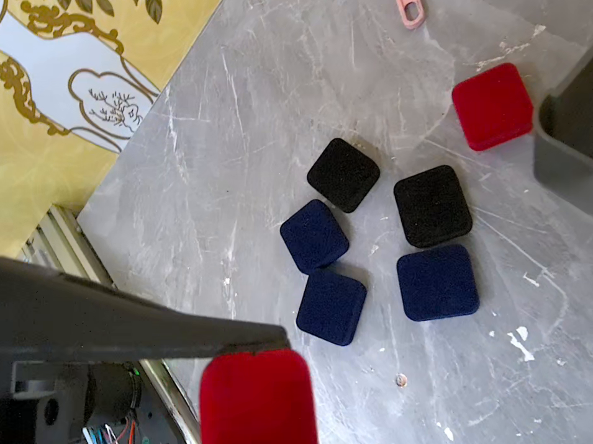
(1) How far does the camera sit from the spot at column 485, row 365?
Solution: Roughly 34.6 cm from the viewpoint.
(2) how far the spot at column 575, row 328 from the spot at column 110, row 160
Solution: My estimate is 62.9 cm.
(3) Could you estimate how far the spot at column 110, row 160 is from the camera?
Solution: About 65.8 cm from the camera.
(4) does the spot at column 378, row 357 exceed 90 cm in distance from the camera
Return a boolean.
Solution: false
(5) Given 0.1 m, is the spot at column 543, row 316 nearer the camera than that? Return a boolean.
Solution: false
